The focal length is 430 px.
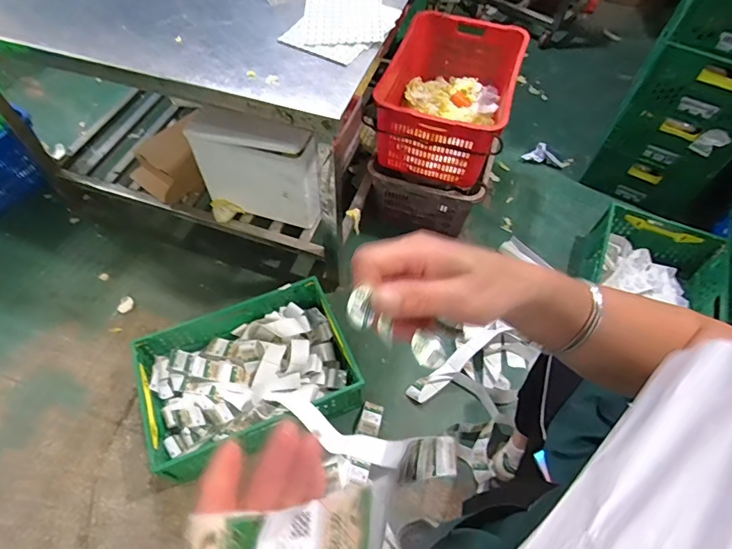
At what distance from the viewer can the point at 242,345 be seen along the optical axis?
1378mm

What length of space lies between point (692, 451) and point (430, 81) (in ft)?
5.895

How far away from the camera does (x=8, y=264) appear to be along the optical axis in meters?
1.604

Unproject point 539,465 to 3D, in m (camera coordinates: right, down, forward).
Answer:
(0.347, 0.383, 0.892)

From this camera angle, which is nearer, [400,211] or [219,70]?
[219,70]

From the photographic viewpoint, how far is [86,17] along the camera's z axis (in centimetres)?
118.9

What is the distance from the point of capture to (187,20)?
45.66 inches

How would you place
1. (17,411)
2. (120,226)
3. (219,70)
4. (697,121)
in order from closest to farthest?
(219,70), (17,411), (697,121), (120,226)

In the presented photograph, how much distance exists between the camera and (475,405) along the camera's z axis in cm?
138.4

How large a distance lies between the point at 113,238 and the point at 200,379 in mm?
782

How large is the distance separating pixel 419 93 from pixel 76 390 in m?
1.593

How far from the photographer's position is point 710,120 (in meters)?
1.462

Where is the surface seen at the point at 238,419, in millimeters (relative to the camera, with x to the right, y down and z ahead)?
(-380, 428, 1271)

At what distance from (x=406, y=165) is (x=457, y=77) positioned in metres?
0.525

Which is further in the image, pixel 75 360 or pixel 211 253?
pixel 211 253

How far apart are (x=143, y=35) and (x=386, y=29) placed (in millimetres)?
633

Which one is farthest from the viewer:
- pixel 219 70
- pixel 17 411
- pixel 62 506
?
pixel 17 411

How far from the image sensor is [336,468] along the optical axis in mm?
1225

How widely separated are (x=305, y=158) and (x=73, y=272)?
39.88 inches

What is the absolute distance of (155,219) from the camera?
5.584ft

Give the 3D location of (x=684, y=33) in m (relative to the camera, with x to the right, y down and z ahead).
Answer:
(0.914, -0.694, 1.294)

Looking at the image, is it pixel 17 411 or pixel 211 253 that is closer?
pixel 17 411

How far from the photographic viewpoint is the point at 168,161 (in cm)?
155.2
